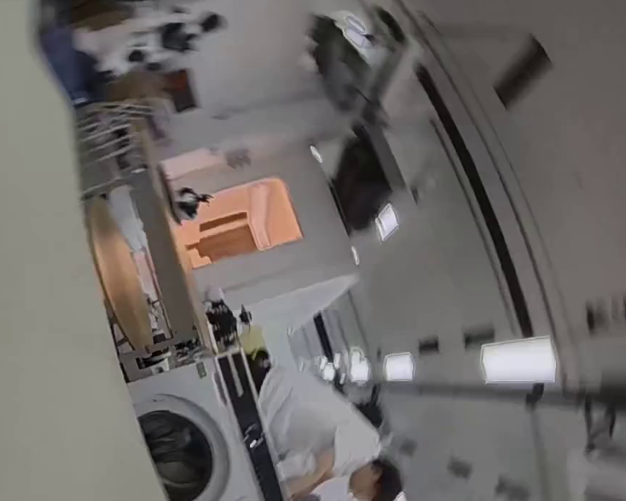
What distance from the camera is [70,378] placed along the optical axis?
1.592 ft

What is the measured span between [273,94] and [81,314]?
6212 millimetres

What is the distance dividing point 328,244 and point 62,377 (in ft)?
20.157

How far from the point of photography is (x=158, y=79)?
4459 mm

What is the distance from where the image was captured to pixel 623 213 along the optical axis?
2.790 meters

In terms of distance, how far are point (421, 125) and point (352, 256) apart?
2375mm

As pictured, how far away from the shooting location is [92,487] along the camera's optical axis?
0.423 meters

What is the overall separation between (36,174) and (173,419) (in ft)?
3.169

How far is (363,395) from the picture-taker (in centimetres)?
750.6

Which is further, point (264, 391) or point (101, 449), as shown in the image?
point (264, 391)

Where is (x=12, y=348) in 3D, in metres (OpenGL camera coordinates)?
(-0.321, -0.087, -0.350)

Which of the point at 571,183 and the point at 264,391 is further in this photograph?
the point at 571,183

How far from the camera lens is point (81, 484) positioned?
1.297ft

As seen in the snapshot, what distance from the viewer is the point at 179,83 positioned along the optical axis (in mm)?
4757

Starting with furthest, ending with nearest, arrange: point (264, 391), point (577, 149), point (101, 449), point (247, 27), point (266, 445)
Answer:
1. point (247, 27)
2. point (577, 149)
3. point (264, 391)
4. point (266, 445)
5. point (101, 449)

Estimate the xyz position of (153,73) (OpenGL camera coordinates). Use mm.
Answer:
(-1774, 2174, -4390)

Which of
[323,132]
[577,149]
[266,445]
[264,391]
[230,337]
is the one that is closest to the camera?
[266,445]

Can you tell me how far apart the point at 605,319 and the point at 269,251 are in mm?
4700

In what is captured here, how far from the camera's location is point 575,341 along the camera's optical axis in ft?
11.206

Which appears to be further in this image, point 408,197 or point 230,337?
point 408,197

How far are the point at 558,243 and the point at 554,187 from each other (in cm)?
53.3

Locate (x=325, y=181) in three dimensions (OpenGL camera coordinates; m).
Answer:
(0.210, 1.161, -6.847)

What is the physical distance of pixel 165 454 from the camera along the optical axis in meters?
1.189
